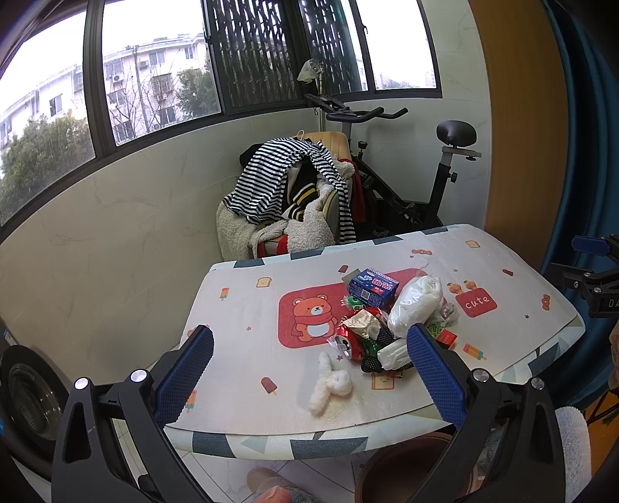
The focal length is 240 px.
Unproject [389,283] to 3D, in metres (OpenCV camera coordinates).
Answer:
(0.177, 0.057, 0.496)

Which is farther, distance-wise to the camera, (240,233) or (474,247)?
(240,233)

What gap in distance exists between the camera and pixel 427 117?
1062 millimetres

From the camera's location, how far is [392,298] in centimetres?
50.7

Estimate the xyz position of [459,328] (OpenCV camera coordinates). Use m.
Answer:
(0.306, 0.144, 0.396)

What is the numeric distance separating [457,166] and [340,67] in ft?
3.82

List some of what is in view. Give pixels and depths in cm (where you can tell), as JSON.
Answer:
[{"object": "white tissue wad", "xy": [329, 387], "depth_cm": 35.8}, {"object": "blue carton", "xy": [372, 287], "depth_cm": 47.8}, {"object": "exercise bike", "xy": [439, 189], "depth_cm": 101.7}, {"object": "white plastic bag", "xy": [416, 304], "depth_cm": 33.0}, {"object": "table", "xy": [248, 310], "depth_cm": 56.3}, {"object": "washing machine", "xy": [27, 402]}]

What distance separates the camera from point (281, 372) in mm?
404

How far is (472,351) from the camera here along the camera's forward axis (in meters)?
0.34

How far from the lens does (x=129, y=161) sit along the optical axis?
2.429ft

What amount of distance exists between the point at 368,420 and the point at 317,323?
238mm

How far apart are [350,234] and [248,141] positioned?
30.33 inches

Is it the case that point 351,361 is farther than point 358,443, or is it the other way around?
point 351,361

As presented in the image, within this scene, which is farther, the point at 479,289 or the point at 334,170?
the point at 334,170

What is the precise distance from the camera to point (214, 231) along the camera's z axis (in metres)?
1.17

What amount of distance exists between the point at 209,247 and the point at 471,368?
120.1 centimetres

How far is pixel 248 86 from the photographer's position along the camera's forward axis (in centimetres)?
123.2

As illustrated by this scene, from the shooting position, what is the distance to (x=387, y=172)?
4.682ft
